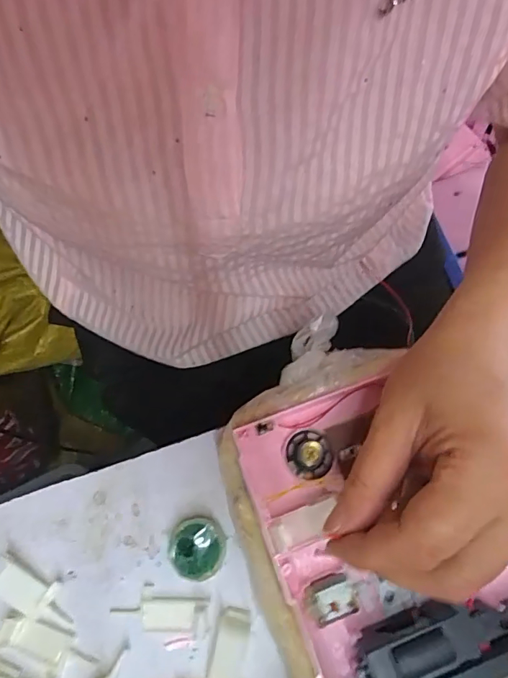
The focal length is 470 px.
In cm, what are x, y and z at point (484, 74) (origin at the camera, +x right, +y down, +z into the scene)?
(11.0, -12.7, 22.4)

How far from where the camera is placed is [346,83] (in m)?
0.213

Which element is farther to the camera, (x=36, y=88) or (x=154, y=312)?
(x=154, y=312)

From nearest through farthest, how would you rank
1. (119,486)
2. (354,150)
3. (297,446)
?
(354,150) → (297,446) → (119,486)

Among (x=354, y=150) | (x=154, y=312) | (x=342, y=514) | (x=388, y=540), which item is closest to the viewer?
(x=388, y=540)

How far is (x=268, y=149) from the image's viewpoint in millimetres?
228

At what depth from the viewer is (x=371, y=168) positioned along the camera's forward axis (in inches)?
9.87

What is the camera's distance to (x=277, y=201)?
0.251 meters

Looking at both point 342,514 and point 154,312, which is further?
point 154,312

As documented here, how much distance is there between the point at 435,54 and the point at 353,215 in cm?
9.1

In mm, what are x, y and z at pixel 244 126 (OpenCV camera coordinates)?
(-5, -100, 221)

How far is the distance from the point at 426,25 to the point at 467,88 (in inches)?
1.46

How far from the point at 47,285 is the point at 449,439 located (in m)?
0.331

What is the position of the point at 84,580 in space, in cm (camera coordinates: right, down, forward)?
(-10.4, 14.8, 28.6)

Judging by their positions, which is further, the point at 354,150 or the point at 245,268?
the point at 245,268

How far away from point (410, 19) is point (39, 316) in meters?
0.532

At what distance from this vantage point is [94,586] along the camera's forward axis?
285mm

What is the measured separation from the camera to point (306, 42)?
201mm

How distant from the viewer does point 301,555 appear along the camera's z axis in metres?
0.266

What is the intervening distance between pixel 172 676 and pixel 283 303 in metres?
0.258

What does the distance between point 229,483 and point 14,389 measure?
1.932ft

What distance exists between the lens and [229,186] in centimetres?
24.0

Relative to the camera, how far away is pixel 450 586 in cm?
17.7
